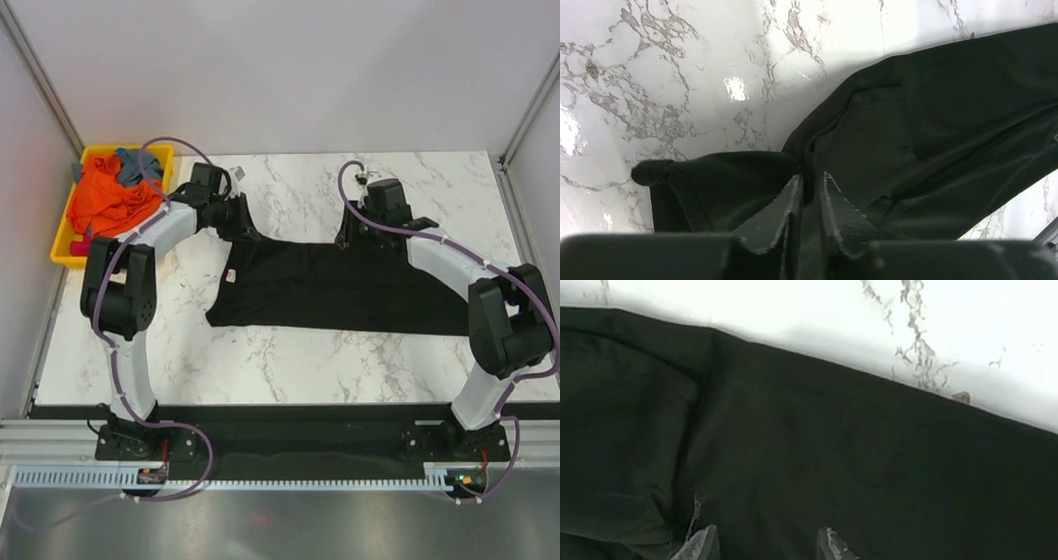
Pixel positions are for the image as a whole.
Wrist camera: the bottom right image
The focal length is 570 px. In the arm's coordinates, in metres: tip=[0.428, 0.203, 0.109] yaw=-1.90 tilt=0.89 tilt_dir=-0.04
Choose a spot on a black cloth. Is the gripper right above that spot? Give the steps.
Black cloth: pixel (893, 480)
Going straight down, the gripper lands at: (840, 511)
Gap right in the image ≈ 0.022 m
Gap up in the image ≈ 0.013 m
Image right, in the arm's axes = (cos(yaw), sin(yaw)) = (cos(-1.90), sin(-1.90)) = (-0.323, -0.946)
Image up, in the arm's axes = (-sin(yaw), cos(yaw)) = (0.946, -0.323)
Move = gap right × image right + gap up × image up = 0.022 × (-0.323, -0.946) + 0.013 × (0.946, -0.323) = (0.005, -0.025) m
Target = tip + move = (0.428, 0.203) + (0.005, -0.025) = (0.433, 0.178) m
Length of the move = √(0.005² + (-0.025)²) = 0.025 m
Lined up (within 0.02 m)? 0.025 ≥ 0.02, so no
